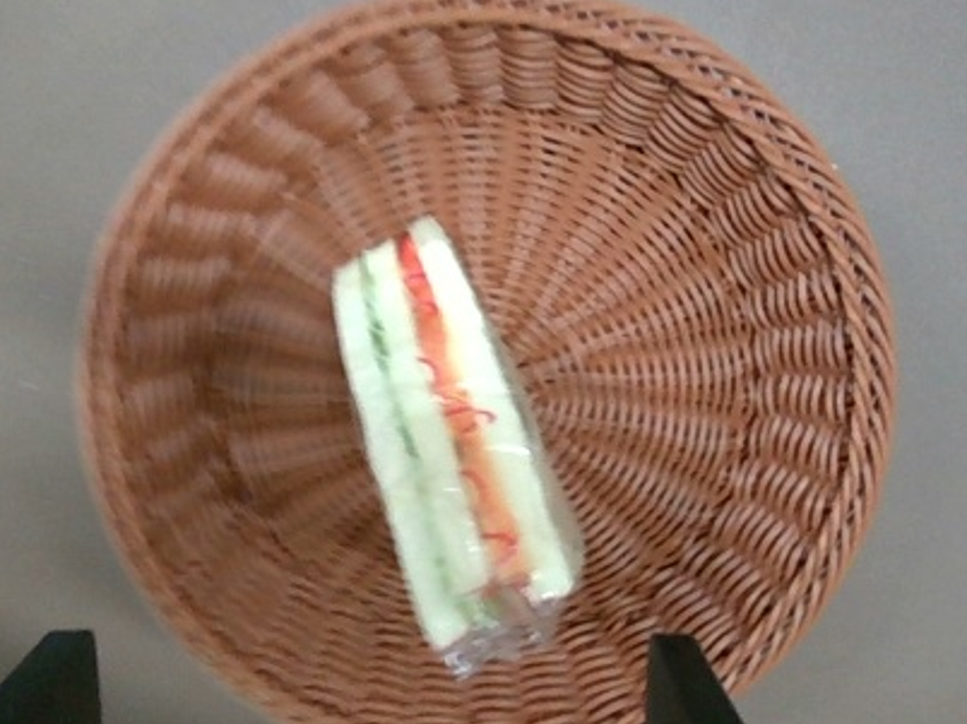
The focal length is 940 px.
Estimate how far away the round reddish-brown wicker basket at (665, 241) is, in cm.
33.8
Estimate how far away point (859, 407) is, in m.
0.326
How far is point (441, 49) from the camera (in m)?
0.330
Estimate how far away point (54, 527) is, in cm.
40.5
